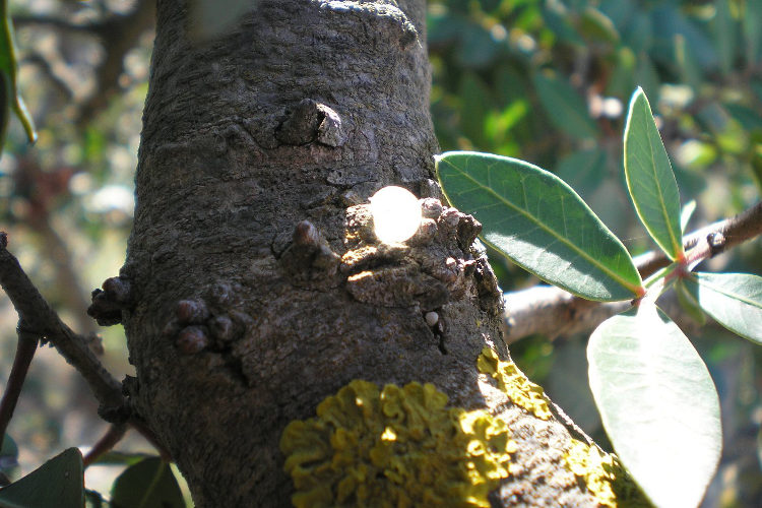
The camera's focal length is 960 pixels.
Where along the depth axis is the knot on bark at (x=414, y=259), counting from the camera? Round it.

14 centimetres

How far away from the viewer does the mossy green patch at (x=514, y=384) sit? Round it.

14 centimetres

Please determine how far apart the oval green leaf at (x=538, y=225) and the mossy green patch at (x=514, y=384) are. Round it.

3 centimetres

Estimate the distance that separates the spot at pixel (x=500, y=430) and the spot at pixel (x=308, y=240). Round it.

4 centimetres

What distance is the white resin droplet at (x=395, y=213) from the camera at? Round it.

14 centimetres

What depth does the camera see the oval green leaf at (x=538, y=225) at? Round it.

15 centimetres

